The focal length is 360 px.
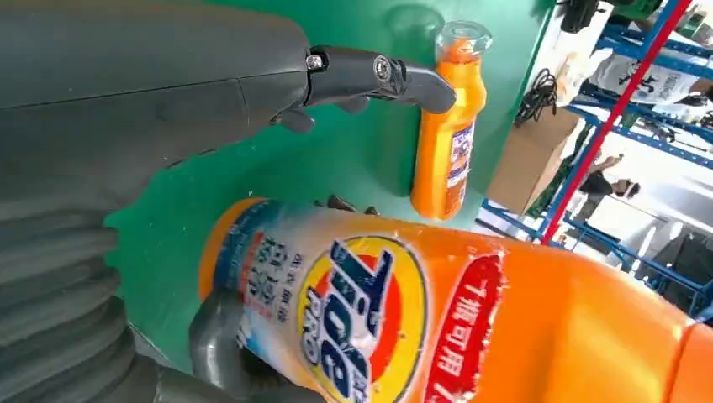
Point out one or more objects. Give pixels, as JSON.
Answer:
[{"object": "labelled bottle", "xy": [404, 319]}]

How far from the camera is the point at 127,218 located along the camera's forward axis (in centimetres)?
25.8

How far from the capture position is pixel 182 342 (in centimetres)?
35.6

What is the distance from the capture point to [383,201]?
0.56m

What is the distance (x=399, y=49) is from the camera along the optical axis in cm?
41.7

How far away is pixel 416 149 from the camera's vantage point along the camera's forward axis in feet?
1.87
